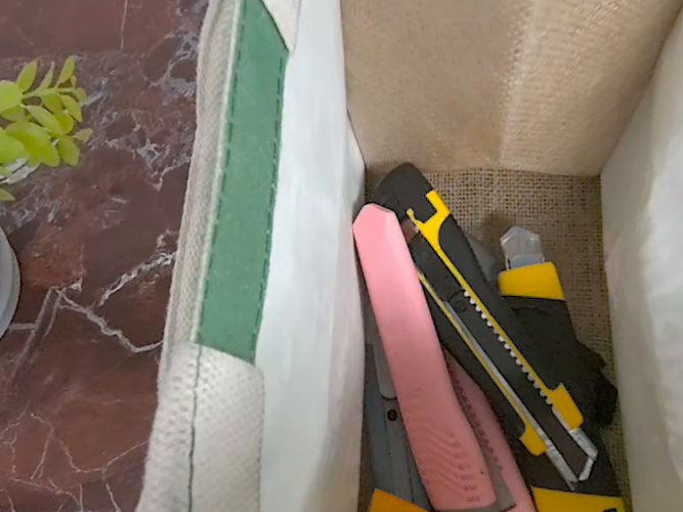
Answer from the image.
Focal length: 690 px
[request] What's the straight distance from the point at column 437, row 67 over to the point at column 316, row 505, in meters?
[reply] 0.154 m
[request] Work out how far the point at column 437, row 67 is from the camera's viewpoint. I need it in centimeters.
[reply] 26.4 cm
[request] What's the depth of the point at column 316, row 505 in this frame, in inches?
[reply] 8.2 in
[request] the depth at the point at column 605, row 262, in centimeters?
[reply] 34.3 cm
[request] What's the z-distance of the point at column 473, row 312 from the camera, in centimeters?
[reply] 32.7 cm
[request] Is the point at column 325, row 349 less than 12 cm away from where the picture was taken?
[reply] no
